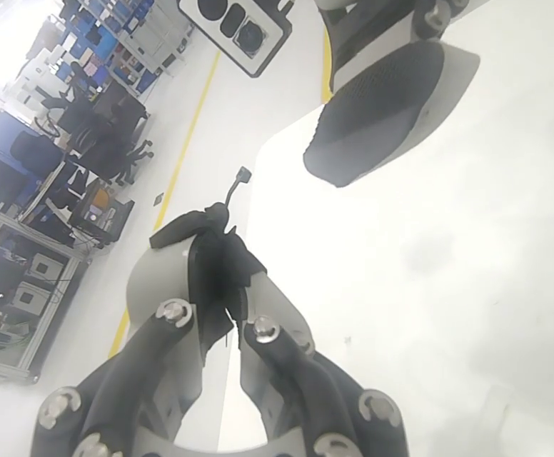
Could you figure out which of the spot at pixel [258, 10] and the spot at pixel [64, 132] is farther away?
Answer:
The spot at pixel [64, 132].
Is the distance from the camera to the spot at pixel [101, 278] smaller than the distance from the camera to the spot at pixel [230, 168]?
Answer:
No.
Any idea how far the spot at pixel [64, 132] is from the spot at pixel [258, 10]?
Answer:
4.62 metres.
